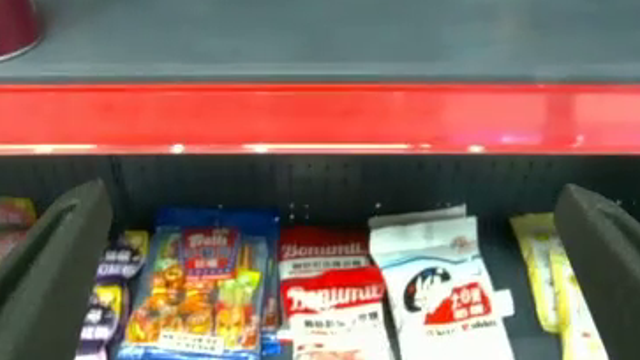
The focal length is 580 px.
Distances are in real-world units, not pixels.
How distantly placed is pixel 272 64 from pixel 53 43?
0.143 m

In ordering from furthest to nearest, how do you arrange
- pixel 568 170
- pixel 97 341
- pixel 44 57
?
pixel 568 170 > pixel 97 341 > pixel 44 57

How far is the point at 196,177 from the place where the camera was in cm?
76.6

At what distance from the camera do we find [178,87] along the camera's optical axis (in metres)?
0.332

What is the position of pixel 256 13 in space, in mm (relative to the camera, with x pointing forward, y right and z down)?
(403, -44, -113)

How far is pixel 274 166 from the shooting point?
76.9 cm

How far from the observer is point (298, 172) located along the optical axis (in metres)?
0.777

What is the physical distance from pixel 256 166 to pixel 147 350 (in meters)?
0.273

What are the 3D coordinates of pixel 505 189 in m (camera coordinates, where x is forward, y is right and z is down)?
(0.813, 0.256, 0.015)

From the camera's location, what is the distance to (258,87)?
0.334m

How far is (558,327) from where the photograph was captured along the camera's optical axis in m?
0.694

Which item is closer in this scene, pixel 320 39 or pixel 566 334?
pixel 320 39

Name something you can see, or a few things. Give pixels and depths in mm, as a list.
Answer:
- snack packets (312, 316): 659 mm

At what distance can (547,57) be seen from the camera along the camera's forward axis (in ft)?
1.172

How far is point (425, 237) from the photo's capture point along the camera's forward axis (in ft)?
2.404

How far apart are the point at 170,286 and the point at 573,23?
1.672ft

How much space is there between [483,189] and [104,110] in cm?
59.6

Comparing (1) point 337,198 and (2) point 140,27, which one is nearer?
(2) point 140,27
